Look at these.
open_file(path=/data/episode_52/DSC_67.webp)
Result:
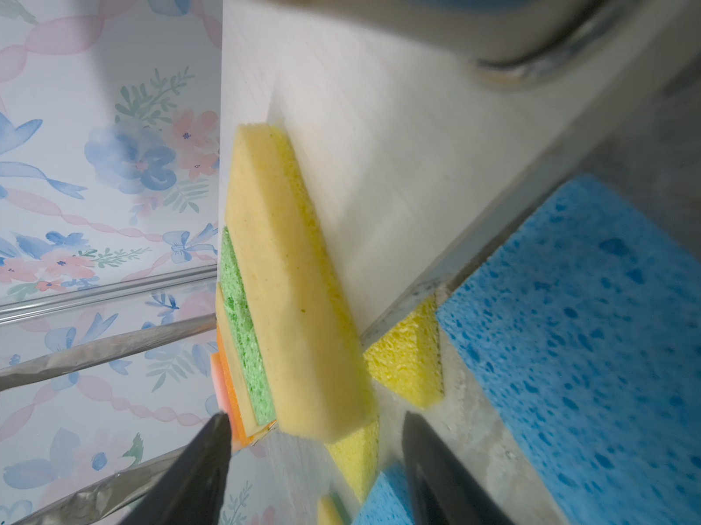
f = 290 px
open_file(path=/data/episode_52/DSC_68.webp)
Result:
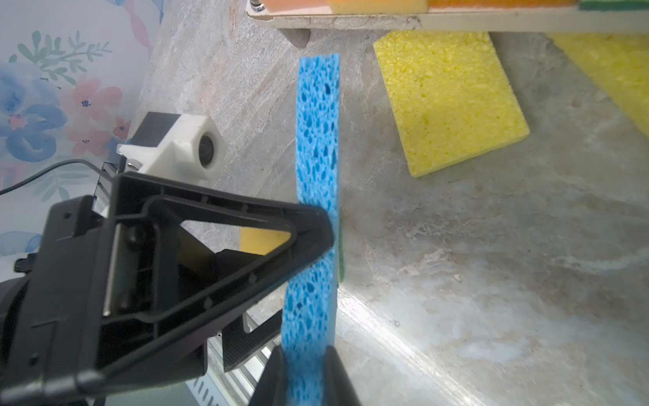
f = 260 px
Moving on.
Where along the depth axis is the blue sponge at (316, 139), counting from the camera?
~0.099 m
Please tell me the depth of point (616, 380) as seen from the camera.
~0.163 m
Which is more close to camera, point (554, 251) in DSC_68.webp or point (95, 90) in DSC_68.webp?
Point (554, 251) in DSC_68.webp
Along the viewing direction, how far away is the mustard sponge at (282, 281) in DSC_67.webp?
~0.111 m
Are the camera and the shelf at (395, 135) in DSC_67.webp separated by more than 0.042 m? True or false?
True
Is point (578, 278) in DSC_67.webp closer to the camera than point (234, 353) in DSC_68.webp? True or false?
True
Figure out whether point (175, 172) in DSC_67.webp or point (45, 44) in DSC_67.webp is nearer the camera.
Point (45, 44) in DSC_67.webp
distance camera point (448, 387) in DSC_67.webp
~0.168 m
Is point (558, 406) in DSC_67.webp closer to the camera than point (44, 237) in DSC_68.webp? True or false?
False
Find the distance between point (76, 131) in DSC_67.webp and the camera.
~0.398 m
